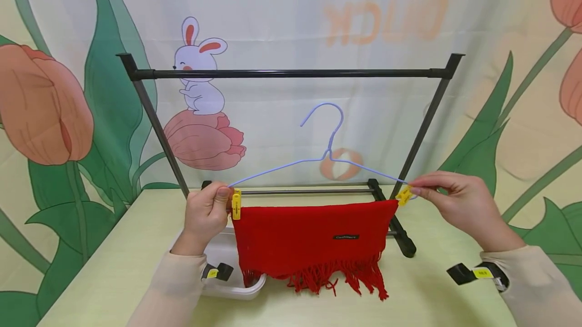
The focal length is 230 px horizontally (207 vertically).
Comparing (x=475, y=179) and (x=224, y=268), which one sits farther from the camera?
(x=224, y=268)

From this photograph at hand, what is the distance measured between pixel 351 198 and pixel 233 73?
512 millimetres

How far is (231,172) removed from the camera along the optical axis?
78.7cm

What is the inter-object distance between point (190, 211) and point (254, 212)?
4.07 inches

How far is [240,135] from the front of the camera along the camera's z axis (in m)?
0.69

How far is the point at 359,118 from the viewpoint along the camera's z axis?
2.261 ft

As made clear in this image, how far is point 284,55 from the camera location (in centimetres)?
55.2

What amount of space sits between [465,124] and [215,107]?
0.68 m

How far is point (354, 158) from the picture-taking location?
0.77 meters

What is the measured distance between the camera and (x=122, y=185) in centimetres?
72.6

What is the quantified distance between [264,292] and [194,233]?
0.25m

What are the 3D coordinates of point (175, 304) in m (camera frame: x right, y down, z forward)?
(-0.165, 0.222, 0.336)

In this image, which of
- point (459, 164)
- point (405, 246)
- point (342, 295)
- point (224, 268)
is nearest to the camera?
point (224, 268)

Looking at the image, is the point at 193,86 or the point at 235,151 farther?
the point at 235,151

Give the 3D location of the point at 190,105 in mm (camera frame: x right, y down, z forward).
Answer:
(-270, -175, 630)

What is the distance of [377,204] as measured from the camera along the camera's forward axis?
0.45 metres

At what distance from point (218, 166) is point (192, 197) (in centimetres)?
42.8

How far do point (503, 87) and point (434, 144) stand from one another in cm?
22.7

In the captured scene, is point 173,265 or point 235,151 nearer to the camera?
point 173,265

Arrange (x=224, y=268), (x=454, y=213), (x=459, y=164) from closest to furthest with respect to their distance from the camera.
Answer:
(x=454, y=213), (x=224, y=268), (x=459, y=164)

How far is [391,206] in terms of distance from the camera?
0.46 meters

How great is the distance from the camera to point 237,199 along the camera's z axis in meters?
0.38

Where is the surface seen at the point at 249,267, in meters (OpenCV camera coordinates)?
(-0.080, 0.220, 0.449)
